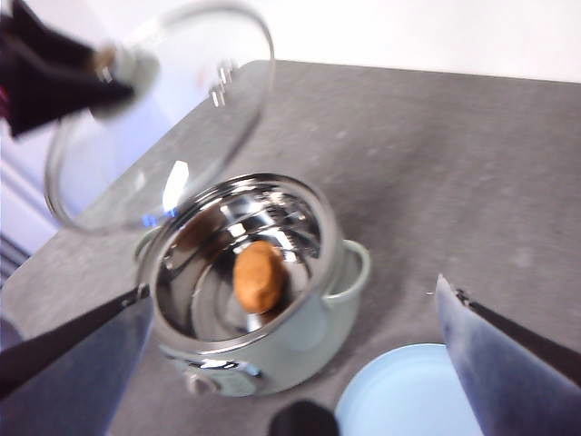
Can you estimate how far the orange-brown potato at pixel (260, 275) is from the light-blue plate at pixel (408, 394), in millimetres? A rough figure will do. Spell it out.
One hundred ninety-eight millimetres

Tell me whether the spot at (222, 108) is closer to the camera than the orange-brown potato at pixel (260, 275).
Yes

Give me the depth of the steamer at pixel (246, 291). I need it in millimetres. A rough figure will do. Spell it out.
Four hundred fifty-one millimetres

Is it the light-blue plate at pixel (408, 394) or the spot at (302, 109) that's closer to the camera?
The light-blue plate at pixel (408, 394)

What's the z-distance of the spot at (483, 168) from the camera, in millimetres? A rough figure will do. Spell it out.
Five hundred eighty-seven millimetres

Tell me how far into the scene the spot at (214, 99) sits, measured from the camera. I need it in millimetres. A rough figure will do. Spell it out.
Three hundred eighty-one millimetres

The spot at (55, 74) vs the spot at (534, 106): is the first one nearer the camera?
Yes

